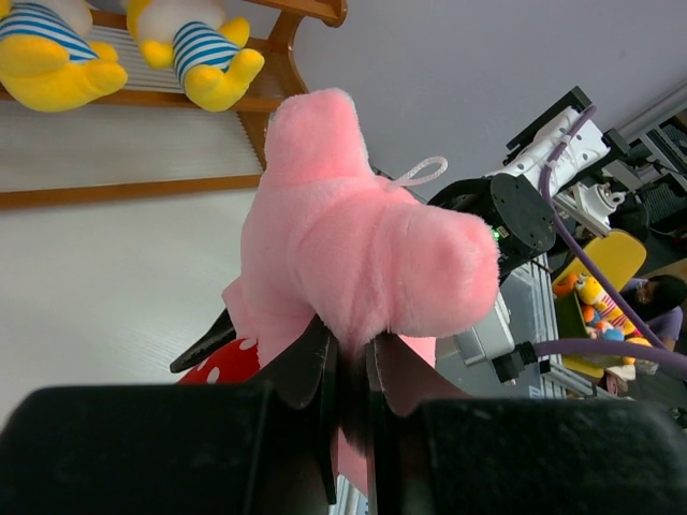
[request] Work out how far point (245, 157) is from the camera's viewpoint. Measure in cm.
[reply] about 74.9 centimeters
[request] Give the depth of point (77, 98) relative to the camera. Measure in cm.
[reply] about 41.6 centimeters
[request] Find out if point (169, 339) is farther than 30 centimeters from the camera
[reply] yes
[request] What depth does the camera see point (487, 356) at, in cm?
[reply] about 19.3 centimeters
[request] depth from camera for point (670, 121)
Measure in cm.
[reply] about 89.1 centimeters
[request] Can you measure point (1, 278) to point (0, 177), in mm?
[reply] about 136 millimeters
